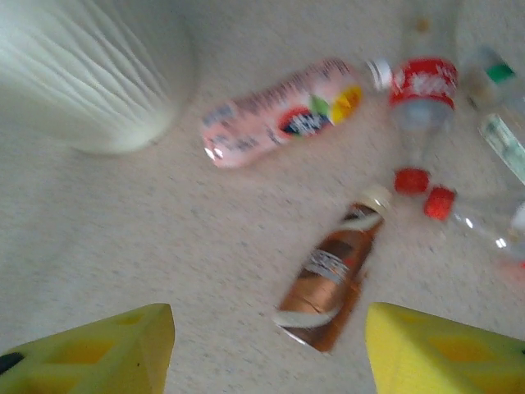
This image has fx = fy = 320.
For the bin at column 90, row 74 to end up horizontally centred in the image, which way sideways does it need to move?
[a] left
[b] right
b
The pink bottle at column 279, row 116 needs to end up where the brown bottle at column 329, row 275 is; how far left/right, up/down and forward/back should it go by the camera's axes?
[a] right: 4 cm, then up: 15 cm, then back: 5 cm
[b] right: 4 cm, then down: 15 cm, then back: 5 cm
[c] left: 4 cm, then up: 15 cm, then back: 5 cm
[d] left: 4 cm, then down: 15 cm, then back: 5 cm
b
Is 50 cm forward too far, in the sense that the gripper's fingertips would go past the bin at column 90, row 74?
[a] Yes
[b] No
a
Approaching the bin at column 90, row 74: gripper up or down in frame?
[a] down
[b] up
b
